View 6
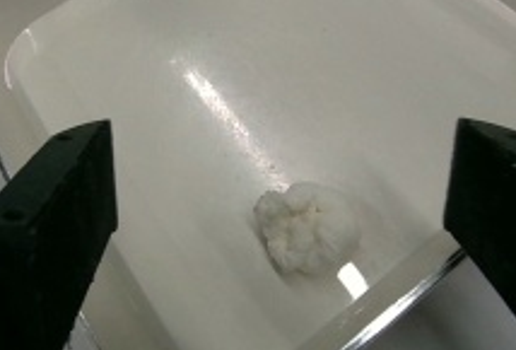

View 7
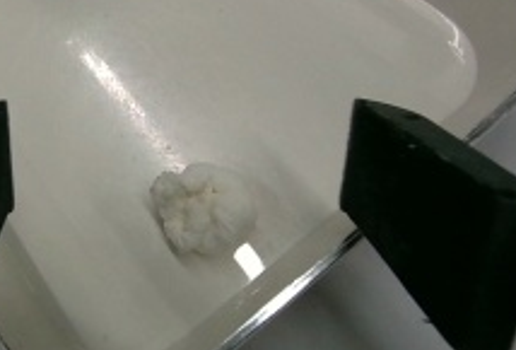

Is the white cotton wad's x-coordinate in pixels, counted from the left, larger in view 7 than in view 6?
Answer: no
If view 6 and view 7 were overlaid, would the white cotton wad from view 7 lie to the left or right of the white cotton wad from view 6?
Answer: left
